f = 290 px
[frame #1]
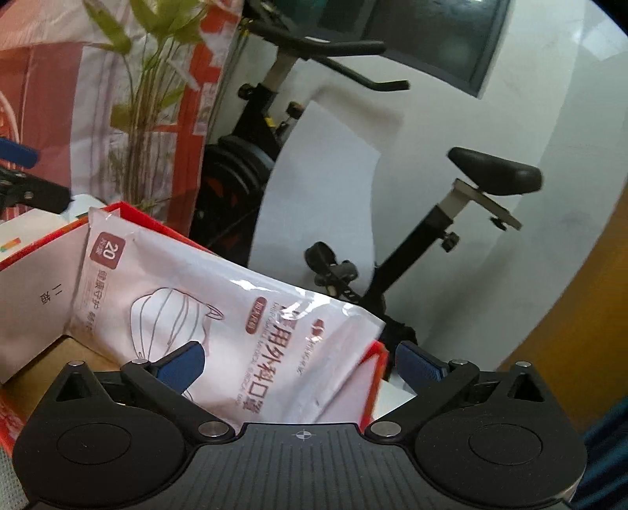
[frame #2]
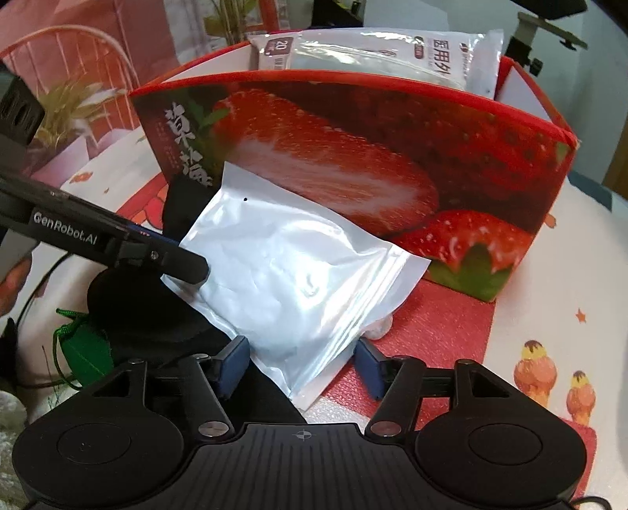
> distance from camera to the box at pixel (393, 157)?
approx. 13.4 cm
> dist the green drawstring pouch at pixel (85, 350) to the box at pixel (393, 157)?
approx. 20.1 cm
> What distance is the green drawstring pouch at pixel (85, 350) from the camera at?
approx. 13.4 cm
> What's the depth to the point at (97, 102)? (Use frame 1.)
approx. 39.1 cm
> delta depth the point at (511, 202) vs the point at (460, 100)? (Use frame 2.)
approx. 2.1 cm
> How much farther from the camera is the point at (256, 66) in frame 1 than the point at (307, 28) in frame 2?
16.2 cm
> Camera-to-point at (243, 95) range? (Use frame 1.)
approx. 72.9 cm
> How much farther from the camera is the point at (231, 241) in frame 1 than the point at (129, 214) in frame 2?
63.9 cm
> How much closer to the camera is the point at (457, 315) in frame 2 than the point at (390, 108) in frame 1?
65.2 cm
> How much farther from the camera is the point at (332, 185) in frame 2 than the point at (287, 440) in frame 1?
11.5 cm
